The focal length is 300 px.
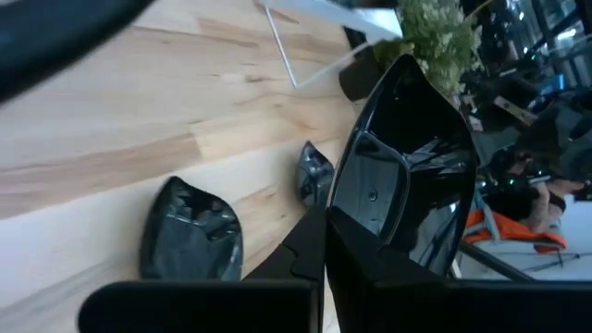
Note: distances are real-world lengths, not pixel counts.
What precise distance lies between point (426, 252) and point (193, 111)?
0.773ft

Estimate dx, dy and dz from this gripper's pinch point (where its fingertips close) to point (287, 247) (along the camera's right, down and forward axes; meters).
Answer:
(-0.013, 0.000, -0.037)

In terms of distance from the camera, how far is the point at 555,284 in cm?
3.6

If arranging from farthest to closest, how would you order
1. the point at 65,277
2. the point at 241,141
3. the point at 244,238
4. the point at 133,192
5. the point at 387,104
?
the point at 241,141 → the point at 244,238 → the point at 133,192 → the point at 65,277 → the point at 387,104

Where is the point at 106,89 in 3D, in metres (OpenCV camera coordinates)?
(-0.147, -0.062, 0.229)

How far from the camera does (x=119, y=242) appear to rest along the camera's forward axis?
207 mm

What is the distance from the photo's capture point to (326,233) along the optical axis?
0.275 feet

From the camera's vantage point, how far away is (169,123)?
0.26 meters

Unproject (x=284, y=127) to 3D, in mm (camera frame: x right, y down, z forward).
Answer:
(-17, -55, 387)

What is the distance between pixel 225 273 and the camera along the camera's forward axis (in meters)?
0.24

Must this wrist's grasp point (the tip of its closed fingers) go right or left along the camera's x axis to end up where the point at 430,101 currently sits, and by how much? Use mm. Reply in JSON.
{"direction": "right", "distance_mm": 50}

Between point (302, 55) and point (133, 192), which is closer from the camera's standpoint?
point (133, 192)

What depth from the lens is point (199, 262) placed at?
22.5 cm

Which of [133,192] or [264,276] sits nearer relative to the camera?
[264,276]

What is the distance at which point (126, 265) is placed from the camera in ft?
0.68

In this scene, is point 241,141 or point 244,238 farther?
point 241,141

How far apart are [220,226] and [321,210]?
16.1cm

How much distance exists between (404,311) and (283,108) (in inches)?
14.48

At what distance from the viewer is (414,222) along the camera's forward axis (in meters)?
0.14

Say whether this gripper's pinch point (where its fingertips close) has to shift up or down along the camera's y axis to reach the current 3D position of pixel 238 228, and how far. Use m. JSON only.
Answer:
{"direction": "down", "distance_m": 0.030}

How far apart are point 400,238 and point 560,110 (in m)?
0.30

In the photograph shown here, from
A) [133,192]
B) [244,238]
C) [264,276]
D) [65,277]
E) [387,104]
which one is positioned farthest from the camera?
[244,238]

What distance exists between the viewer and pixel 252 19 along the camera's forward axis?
39.9cm

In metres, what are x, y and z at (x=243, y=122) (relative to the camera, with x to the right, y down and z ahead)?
(-0.060, -0.052, 0.333)

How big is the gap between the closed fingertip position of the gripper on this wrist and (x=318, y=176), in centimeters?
26.5

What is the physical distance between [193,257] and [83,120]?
12.6 cm

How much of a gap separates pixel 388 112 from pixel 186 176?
0.19 meters
